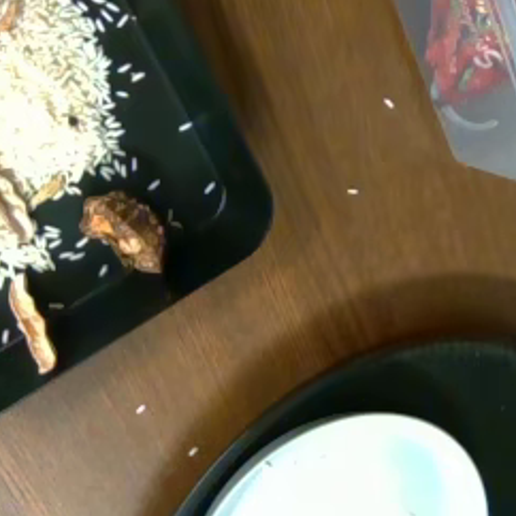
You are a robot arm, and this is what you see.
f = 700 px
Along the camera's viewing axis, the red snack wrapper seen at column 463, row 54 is 0.31 m out.
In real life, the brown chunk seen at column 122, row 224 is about 0.04 m long.
